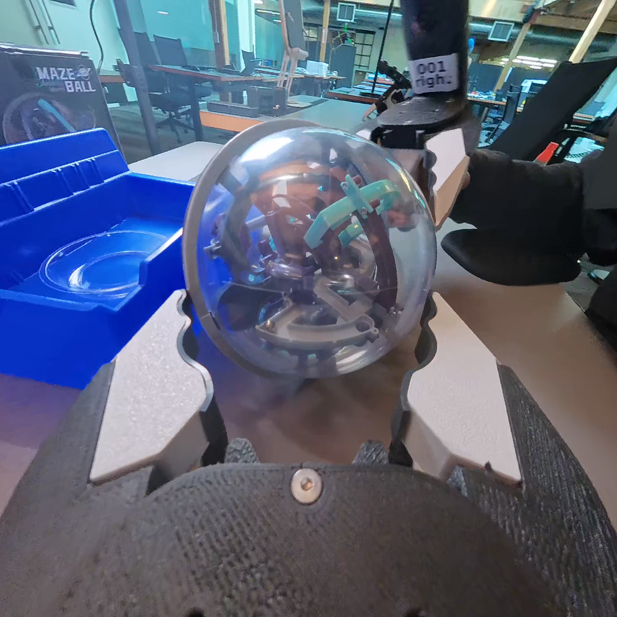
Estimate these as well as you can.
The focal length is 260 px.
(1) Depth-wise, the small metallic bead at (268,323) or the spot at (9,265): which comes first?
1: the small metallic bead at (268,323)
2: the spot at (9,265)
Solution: 1
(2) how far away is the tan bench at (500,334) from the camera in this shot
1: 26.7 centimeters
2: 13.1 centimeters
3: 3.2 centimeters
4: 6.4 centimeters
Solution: 1
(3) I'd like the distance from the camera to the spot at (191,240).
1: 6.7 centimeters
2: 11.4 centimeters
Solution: 2
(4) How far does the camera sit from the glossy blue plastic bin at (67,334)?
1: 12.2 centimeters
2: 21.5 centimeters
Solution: 1
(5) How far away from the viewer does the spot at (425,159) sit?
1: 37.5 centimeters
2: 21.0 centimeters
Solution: 2
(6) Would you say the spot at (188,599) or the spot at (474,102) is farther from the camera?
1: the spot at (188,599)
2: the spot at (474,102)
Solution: 2
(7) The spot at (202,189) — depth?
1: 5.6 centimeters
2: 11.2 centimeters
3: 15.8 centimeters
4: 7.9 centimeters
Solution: 2
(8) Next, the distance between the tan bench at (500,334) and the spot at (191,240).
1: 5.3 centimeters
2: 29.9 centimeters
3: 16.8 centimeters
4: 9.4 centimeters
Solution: 2
